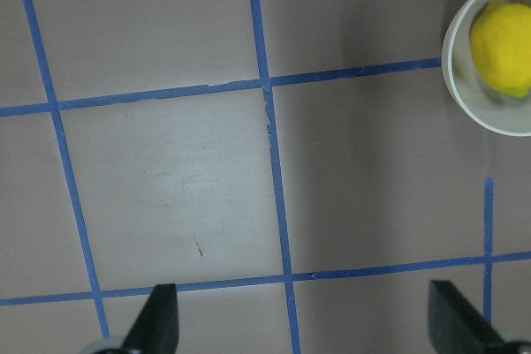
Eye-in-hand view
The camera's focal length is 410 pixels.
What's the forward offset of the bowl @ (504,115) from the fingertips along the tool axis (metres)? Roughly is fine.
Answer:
0.27 metres forward.
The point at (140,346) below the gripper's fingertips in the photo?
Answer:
Yes.
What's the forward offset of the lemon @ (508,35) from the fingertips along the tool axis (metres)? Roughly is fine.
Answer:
0.23 metres forward.
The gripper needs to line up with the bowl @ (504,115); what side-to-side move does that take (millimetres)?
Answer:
Roughly 228 millimetres to the right.
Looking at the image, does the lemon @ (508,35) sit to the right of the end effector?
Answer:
yes
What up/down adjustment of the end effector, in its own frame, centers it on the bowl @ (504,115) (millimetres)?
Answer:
The TCP, moving up or down in the gripper frame to center on the bowl @ (504,115), needs to go 57 millimetres up.
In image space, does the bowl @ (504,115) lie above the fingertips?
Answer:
Yes.
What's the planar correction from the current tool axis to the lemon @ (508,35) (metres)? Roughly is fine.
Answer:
Shift 0.21 metres to the right and 0.13 metres up.
